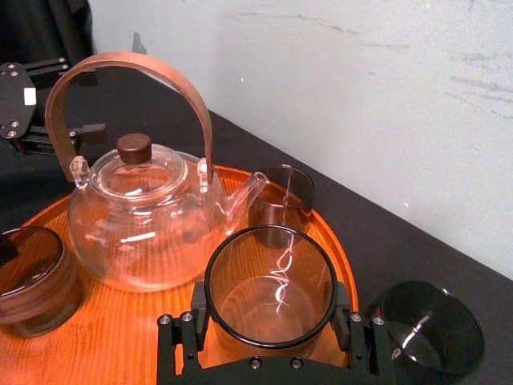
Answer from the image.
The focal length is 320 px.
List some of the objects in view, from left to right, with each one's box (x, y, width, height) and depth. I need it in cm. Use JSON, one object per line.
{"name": "orange wooden tray", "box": [0, 166, 358, 219], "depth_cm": 24.8}
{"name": "dark glass cup", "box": [0, 227, 83, 111], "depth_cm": 22.1}
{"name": "glass teapot", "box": [46, 52, 223, 239], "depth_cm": 24.5}
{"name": "dark glass cup", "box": [248, 165, 66, 81], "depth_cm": 34.9}
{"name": "dark glass cup", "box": [378, 282, 106, 102], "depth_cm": 25.0}

